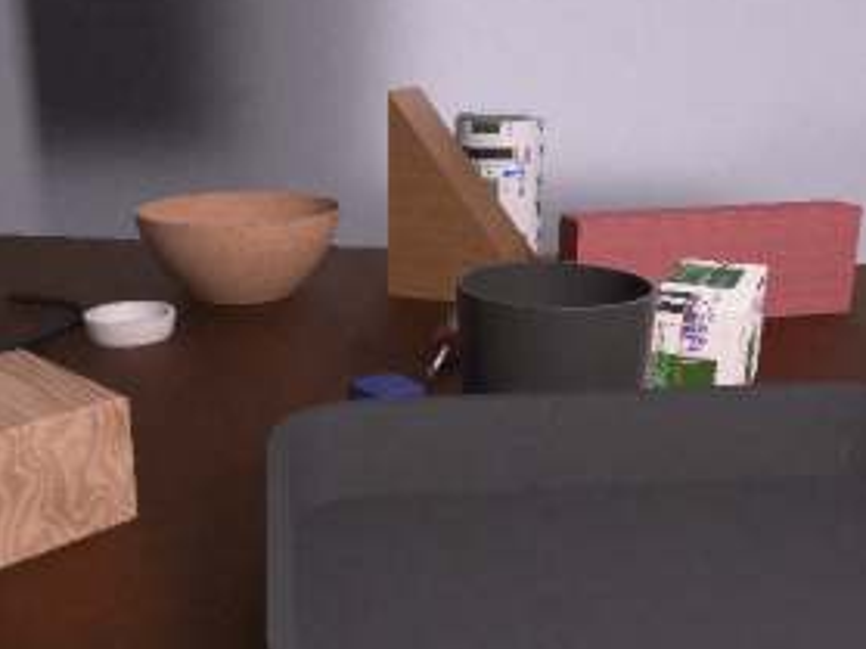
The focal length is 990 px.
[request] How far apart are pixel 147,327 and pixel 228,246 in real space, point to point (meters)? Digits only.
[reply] 0.083
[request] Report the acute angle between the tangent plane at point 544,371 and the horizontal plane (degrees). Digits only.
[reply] 87
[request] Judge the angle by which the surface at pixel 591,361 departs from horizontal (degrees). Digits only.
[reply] 87
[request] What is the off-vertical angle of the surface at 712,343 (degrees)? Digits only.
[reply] 0
